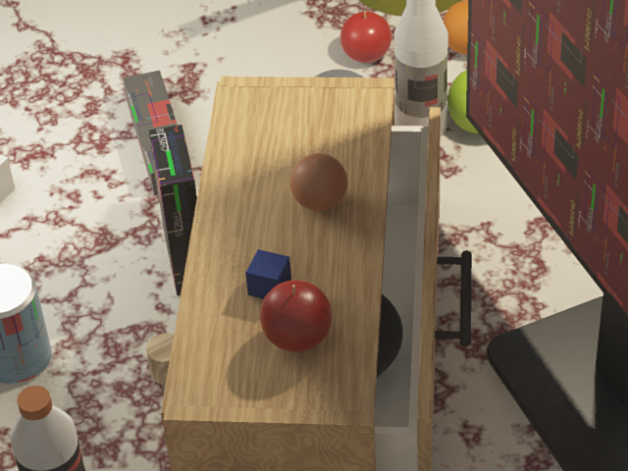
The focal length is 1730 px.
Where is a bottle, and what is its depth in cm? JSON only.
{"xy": [44, 435], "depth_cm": 156.7}
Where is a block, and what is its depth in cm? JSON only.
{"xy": [267, 273], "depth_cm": 160.1}
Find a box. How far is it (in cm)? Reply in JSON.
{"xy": [175, 194], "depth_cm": 175.9}
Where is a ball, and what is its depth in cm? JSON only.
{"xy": [318, 182], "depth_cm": 165.9}
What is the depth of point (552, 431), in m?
1.702
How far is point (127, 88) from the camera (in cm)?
205.3
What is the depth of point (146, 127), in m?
2.004
